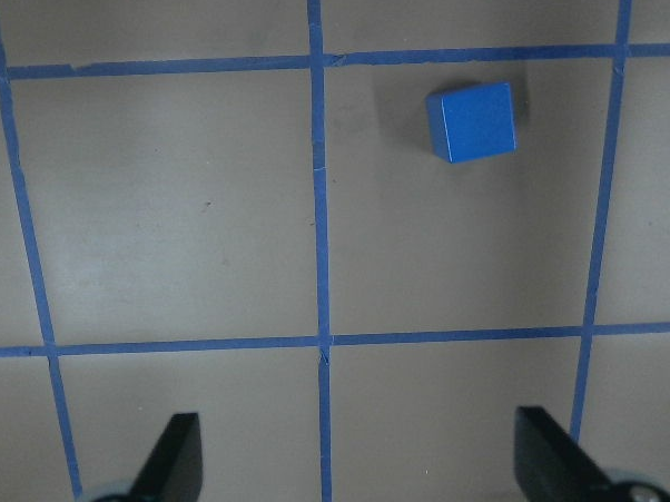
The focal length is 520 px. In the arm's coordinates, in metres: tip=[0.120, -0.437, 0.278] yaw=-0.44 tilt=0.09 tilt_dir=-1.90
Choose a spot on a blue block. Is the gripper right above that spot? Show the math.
Blue block: pixel (471, 118)
Spot straight below the gripper: (327, 235)
Offset right in the image ≈ 0.102 m
Offset up in the image ≈ 0.092 m
Image right, in the arm's axes = (cos(yaw), sin(yaw)) = (cos(-0.44), sin(-0.44)) = (0.905, -0.426)
Image up, in the arm's axes = (-sin(yaw), cos(yaw)) = (0.426, 0.905)
Move = offset right × image right + offset up × image up = 0.102 × (0.905, -0.426) + 0.092 × (0.426, 0.905) = (0.132, 0.040) m
Goal = tip + move = (0.120, -0.437) + (0.132, 0.040) = (0.252, -0.397) m
Length of the move = √(0.132² + 0.040²) = 0.138 m
Lined up (within 0.02 m)? 0.138 ≥ 0.02, so no
